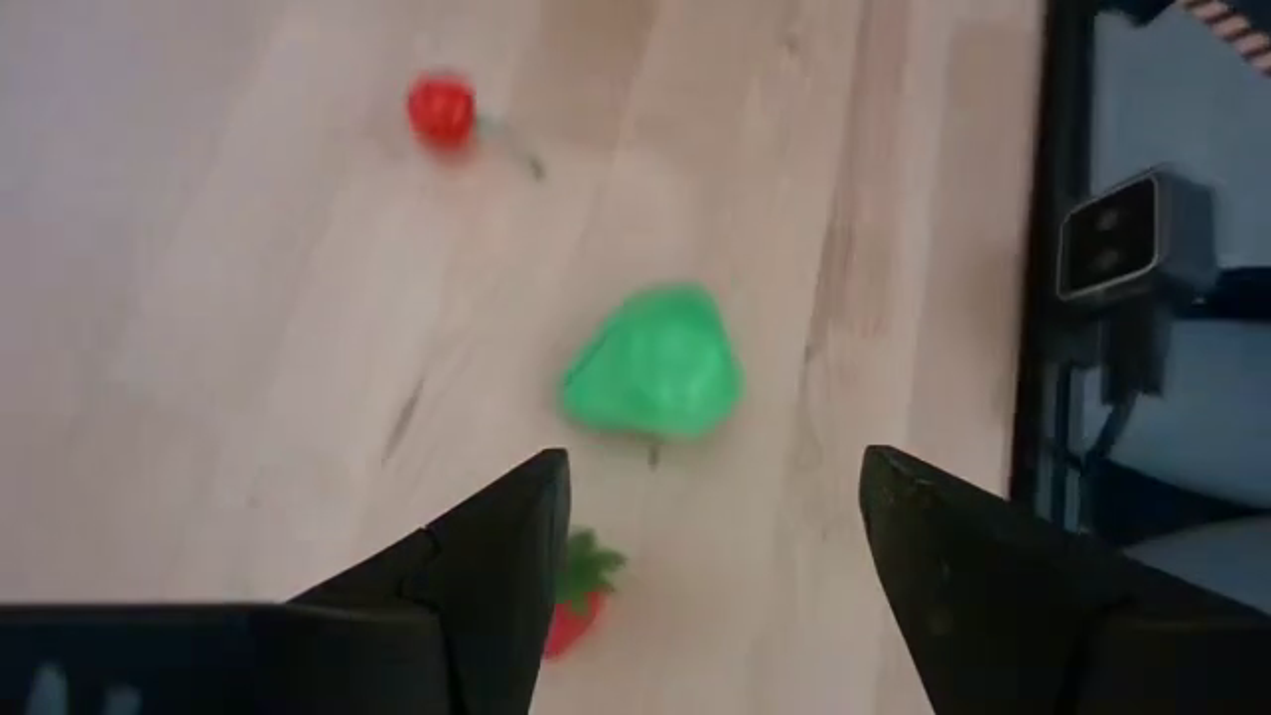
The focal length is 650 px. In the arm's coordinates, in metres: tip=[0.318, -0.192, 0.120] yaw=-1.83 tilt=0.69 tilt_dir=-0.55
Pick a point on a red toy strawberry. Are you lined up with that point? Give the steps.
Red toy strawberry: at (584, 586)
Going straight down, the gripper lands at: (592, 522)
Gap right in the image ~ -0.004 m
Gap up in the image ~ -0.021 m
Image right, in the arm's axes = (cos(yaw), sin(yaw)) = (cos(-1.83), sin(-1.83)) = (-0.256, -0.967)
Image up, in the arm's axes = (-sin(yaw), cos(yaw)) = (0.967, -0.256)
Move = gap right * image right + gap up * image up = -0.004 * (-0.256, -0.967) + (-0.021) * (0.967, -0.256) = (-0.019, 0.009) m
Target = tip + move = (0.318, -0.192) + (-0.019, 0.009) = (0.299, -0.183) m
Distance to move = sqrt((-0.019)**2 + 0.009**2) = 0.021 m
Lined up (within 0.02 m)? 0.021 >= 0.02, so no
